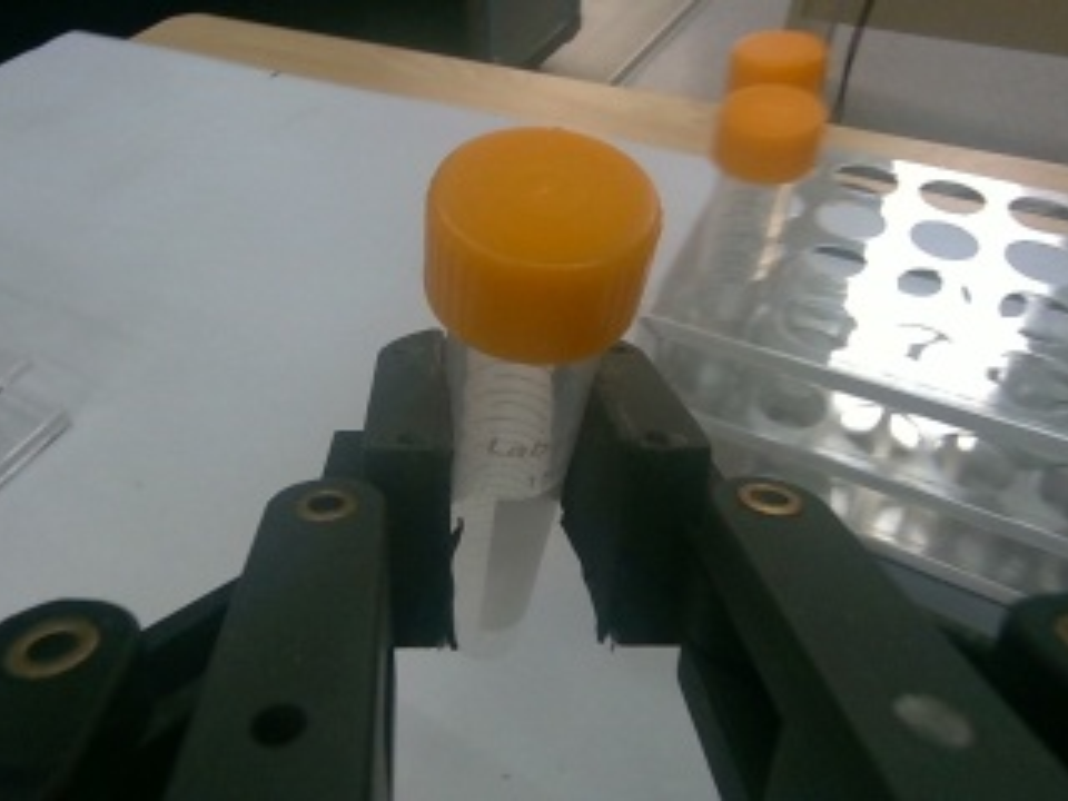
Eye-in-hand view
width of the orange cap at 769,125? 0.019 m.
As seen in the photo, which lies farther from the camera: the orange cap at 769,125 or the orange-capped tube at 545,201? The orange cap.
